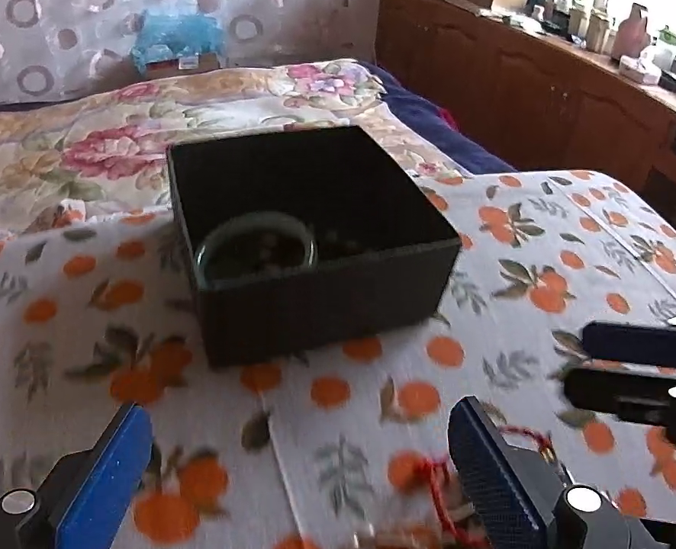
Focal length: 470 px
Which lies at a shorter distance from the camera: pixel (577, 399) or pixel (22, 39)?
The nearer one is pixel (577, 399).
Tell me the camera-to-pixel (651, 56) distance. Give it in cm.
113.1 cm, roughly.
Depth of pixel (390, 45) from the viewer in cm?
Roughly 207.5 cm from the viewpoint.
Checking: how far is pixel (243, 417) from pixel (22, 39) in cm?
It's about 196.7 cm.
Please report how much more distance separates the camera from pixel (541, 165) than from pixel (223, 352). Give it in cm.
My estimate is 129.0 cm.
